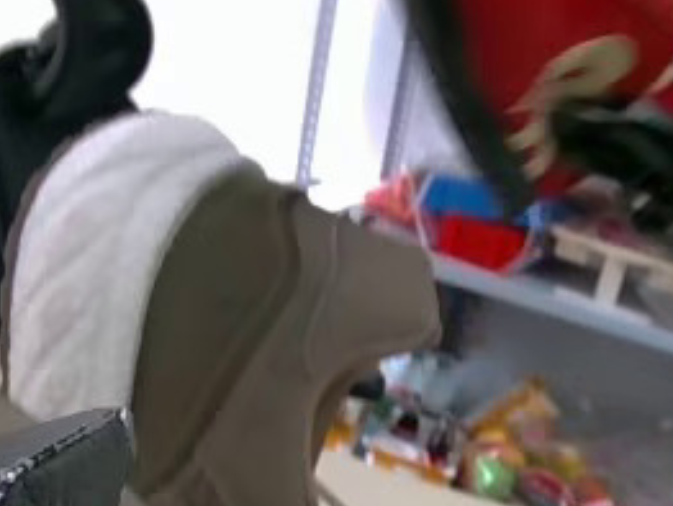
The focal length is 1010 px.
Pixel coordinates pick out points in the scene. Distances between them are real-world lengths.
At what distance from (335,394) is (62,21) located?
0.787 m

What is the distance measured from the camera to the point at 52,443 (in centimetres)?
8.4

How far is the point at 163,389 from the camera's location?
0.874 ft

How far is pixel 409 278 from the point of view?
274 mm

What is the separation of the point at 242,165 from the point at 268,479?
0.278ft

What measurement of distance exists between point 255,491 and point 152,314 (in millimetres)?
54

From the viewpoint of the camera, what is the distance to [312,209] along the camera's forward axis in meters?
0.280

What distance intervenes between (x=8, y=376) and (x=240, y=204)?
3.14 inches

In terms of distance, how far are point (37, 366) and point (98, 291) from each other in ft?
0.090

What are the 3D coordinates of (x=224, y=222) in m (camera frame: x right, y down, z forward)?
(-0.029, -0.008, 0.272)

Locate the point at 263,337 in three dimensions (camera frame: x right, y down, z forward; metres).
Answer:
(-0.019, 0.022, 0.263)

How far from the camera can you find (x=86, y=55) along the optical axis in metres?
0.989

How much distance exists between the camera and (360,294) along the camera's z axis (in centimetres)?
26.8

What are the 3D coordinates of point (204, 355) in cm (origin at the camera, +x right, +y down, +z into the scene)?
(-3.4, 2.7, 26.5)

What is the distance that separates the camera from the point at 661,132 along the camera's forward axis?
1.111ft

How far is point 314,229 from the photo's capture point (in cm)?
27.4

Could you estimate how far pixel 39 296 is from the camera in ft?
0.888
